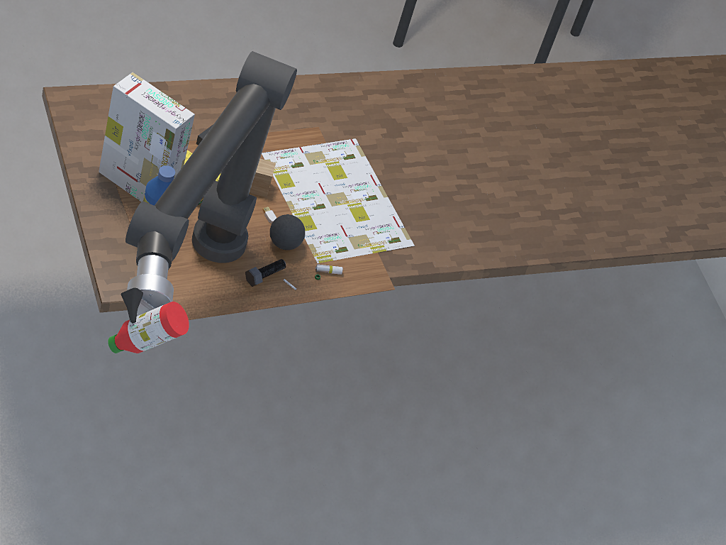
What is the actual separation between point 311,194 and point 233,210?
0.948ft

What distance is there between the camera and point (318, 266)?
3699mm

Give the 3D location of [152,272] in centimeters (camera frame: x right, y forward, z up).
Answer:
(-35.6, 329.8, 0.1)

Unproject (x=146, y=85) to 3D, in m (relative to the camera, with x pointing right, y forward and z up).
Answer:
(-0.401, 3.604, 0.346)

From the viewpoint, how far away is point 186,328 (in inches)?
127.16

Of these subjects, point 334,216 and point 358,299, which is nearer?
point 334,216

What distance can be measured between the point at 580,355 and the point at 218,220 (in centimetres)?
134.5

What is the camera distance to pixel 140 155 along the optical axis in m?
3.65

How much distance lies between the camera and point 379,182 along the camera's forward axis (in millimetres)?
3904

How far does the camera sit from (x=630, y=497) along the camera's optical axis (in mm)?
4401

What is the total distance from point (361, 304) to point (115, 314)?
58.6 cm

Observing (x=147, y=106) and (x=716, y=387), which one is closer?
(x=147, y=106)

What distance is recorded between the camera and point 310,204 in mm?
3822

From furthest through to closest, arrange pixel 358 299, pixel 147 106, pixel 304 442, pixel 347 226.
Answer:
1. pixel 358 299
2. pixel 304 442
3. pixel 347 226
4. pixel 147 106

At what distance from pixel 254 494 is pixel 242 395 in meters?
0.26

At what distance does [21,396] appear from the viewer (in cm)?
421.6

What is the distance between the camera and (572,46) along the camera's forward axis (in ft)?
17.72

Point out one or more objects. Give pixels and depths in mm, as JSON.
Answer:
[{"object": "bottle", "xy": [151, 329], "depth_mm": 3212}]
